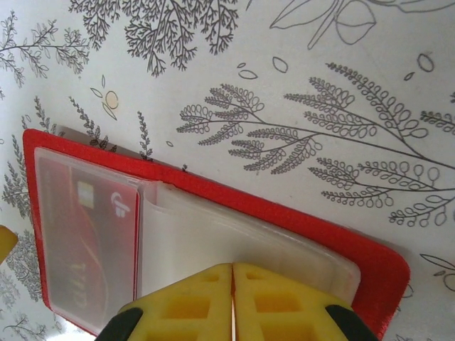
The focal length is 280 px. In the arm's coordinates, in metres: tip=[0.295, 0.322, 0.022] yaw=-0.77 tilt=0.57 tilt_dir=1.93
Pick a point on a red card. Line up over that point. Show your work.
Red card: at (89, 235)
Spot straight below the gripper: (244, 264)
Error right in the image ≈ -0.071 m
Error up in the image ≈ 0.001 m
Image right, in the arm's axes = (cos(yaw), sin(yaw)) = (cos(-0.77), sin(-0.77)) = (0.718, -0.696)
Image up, in the arm's axes = (-sin(yaw), cos(yaw)) = (0.696, 0.718)
Move = error right × image right + error up × image up = -0.071 × (0.718, -0.696) + 0.001 × (0.696, 0.718) = (-0.050, 0.050) m
Target = tip + move = (0.295, 0.322) + (-0.050, 0.050) = (0.245, 0.372) m
Distance to move = √((-0.050)² + 0.050²) = 0.071 m
Lined up before moving (within 0.02 m)? 0.071 ≥ 0.02, so no
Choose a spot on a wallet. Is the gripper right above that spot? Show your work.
Wallet: at (214, 194)
Spot straight below the gripper: (244, 264)
Error right in the image ≈ -0.010 m
Error up in the image ≈ 0.026 m
Image right, in the arm's axes = (cos(yaw), sin(yaw)) = (cos(-0.77), sin(-0.77)) = (0.718, -0.696)
Image up, in the arm's axes = (-sin(yaw), cos(yaw)) = (0.696, 0.718)
Move = error right × image right + error up × image up = -0.010 × (0.718, -0.696) + 0.026 × (0.696, 0.718) = (0.011, 0.026) m
Target = tip + move = (0.295, 0.322) + (0.011, 0.026) = (0.306, 0.348) m
Distance to move = √(0.011² + 0.026²) = 0.028 m
Lined up (within 0.02 m)? 0.028 ≥ 0.02, so no
